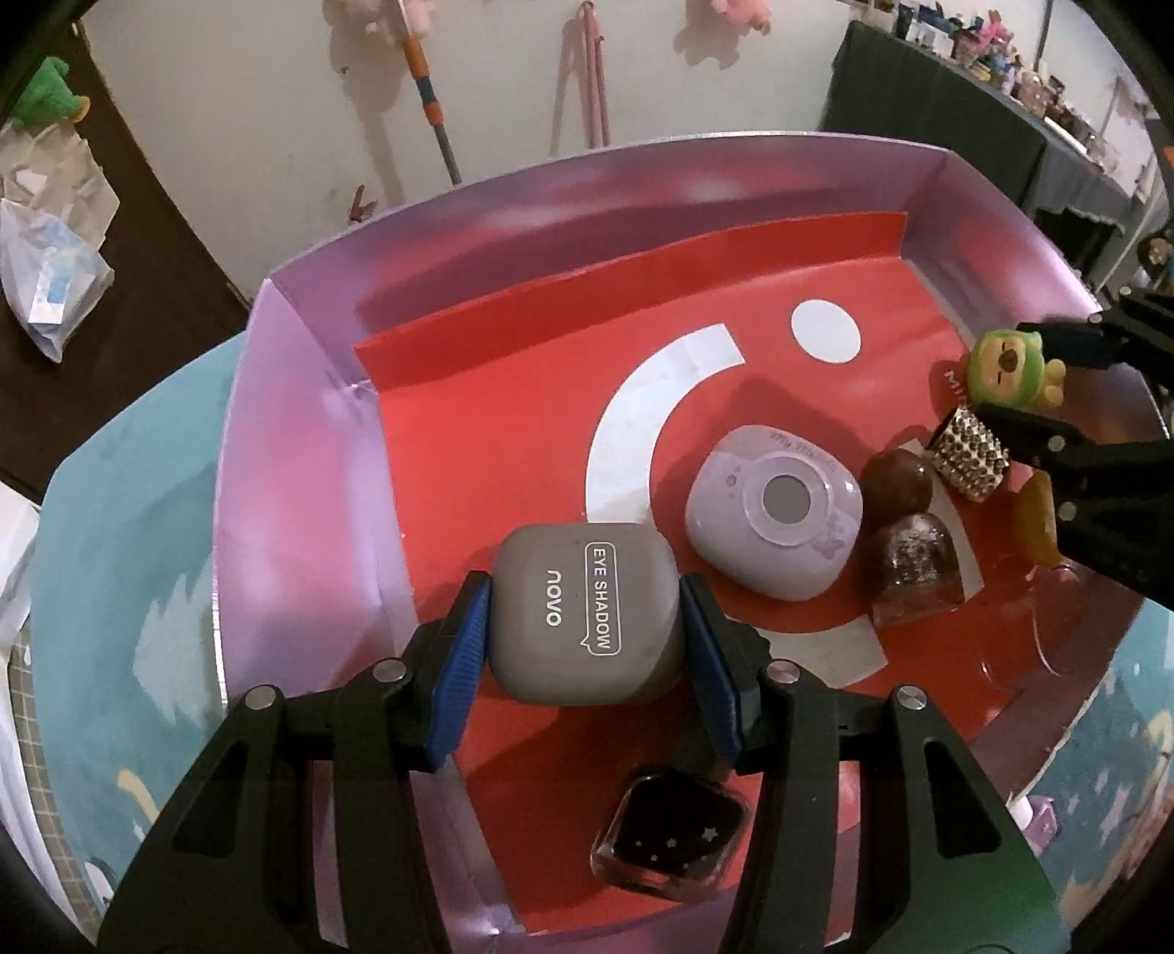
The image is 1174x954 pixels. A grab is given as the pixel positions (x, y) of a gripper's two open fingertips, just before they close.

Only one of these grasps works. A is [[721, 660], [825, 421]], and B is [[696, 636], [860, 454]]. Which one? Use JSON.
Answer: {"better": "A", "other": "blocked"}

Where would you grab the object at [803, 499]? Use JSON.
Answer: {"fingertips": [[707, 648], [797, 411]]}

